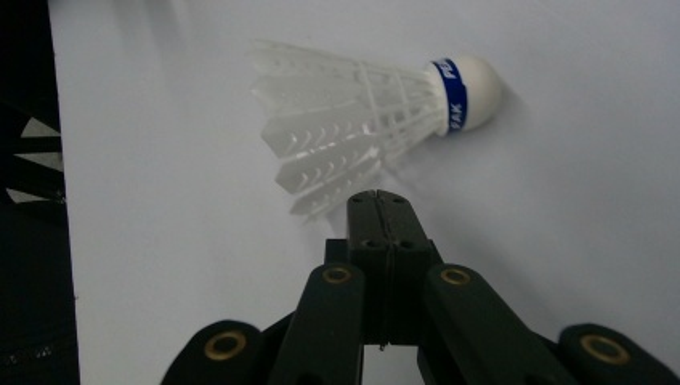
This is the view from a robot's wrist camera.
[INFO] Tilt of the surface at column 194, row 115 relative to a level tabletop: 0 deg
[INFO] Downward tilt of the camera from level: 61 deg
